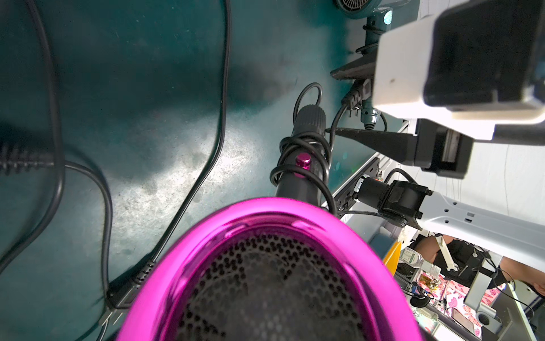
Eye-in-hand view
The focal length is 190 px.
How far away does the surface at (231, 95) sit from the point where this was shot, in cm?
roughly 21.0 cm
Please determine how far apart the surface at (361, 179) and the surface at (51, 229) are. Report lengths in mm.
roughly 525 mm
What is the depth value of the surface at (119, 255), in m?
roughly 0.186 m
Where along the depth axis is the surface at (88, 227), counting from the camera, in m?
roughly 0.164 m
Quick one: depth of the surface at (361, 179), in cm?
roughly 48.5 cm
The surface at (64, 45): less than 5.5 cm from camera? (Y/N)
N
